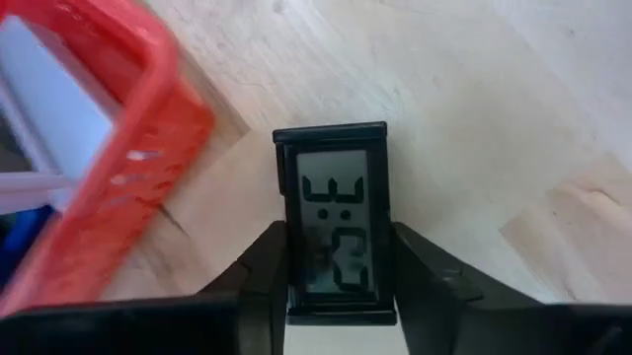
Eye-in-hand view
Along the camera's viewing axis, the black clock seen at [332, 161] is 4 in out.
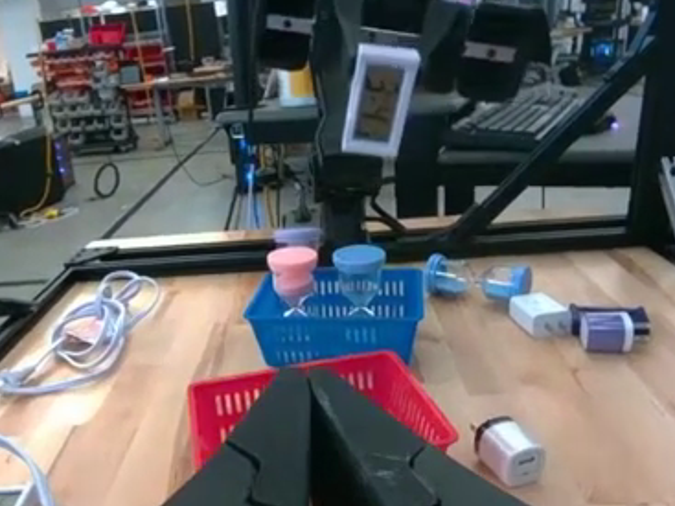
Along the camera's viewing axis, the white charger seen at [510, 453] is 14 in out.
